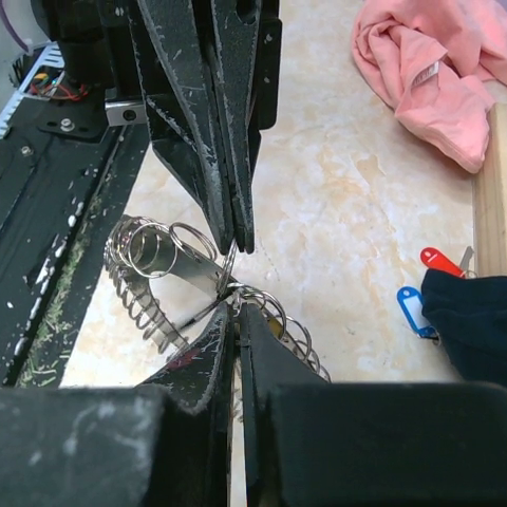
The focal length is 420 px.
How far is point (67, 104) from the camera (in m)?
0.459
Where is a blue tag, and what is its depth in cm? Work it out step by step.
Pixel: (411, 301)
Endpoints: (405, 286), (425, 337)
Span in the image = √((425 − 405)² + (337 − 286)²) = 55 px
Actual span ≈ 5.0 cm
Depth = focal length × actual span / span in the image = 420 × 5.0 / 55 = 38.2 cm
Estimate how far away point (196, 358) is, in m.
0.093
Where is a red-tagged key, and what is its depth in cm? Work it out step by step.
Pixel: (434, 259)
Endpoints: (420, 254), (457, 266)
Span in the image = √((457 − 420)² + (266 − 254)²) = 39 px
Actual span ≈ 3.7 cm
Depth = focal length × actual span / span in the image = 420 × 3.7 / 39 = 39.8 cm
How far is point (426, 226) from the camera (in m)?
0.423
